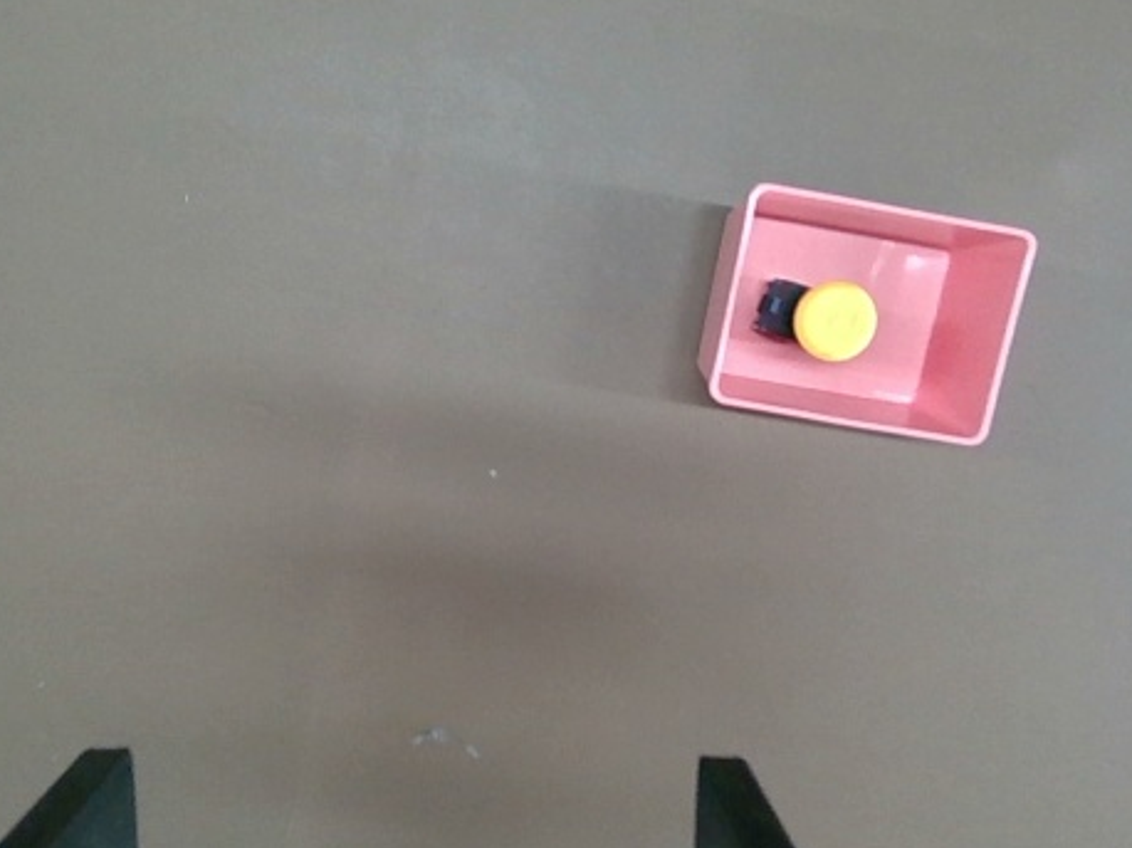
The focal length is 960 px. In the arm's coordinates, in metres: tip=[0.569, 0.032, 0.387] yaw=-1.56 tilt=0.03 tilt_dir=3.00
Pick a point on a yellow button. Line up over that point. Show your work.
Yellow button: at (836, 315)
Going straight down, the gripper lands at: (466, 433)
Gap right in the image ~ 0.180 m
Gap up in the image ~ 0.067 m
Image right, in the arm's axes = (cos(yaw), sin(yaw)) = (cos(-1.56), sin(-1.56)) = (0.011, -1.000)
Image up, in the arm's axes = (-sin(yaw), cos(yaw)) = (1.000, 0.011)
Move = gap right * image right + gap up * image up = 0.180 * (0.011, -1.000) + 0.067 * (1.000, 0.011) = (0.069, -0.179) m
New position = tip + move = (0.569, 0.032) + (0.069, -0.179) = (0.638, -0.147) m
Distance to move = sqrt(0.069**2 + (-0.179)**2) = 0.192 m
Lined up to begin with (within 0.02 m)? 0.192 >= 0.02, so no
